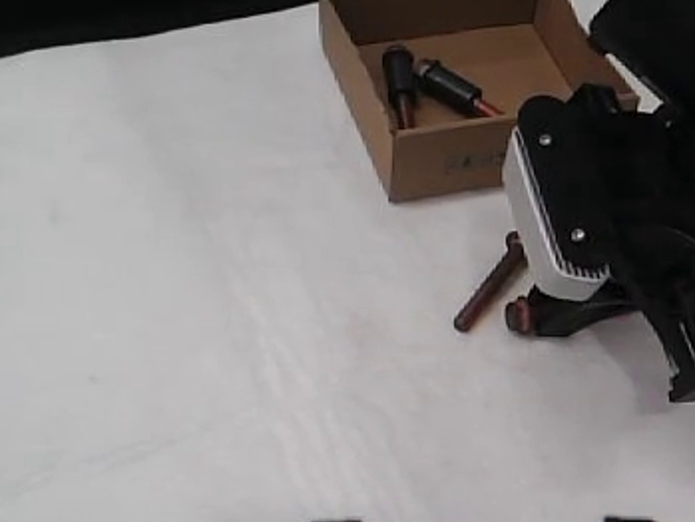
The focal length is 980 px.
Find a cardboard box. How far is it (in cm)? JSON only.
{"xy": [433, 162], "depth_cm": 52.4}
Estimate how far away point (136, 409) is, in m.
0.447
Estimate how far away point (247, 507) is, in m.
0.425
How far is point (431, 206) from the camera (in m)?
0.542
